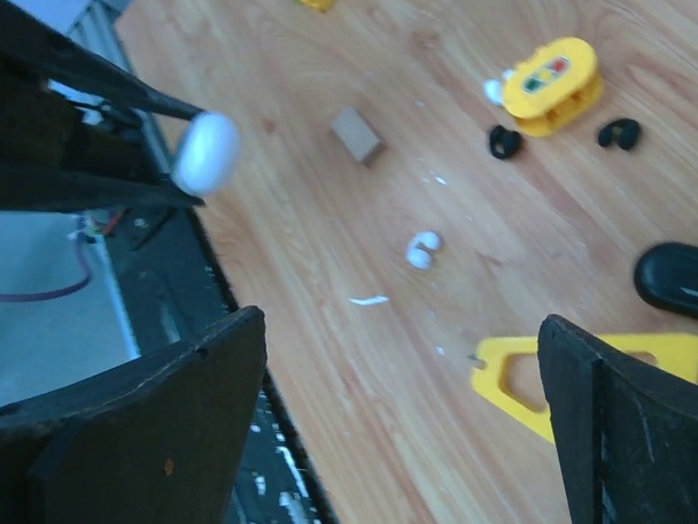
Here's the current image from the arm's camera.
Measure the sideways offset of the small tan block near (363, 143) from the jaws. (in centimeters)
4.2 centimeters to the left
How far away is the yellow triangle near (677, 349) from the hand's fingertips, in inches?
About 7.5 inches
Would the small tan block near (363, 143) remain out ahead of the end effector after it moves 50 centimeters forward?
No
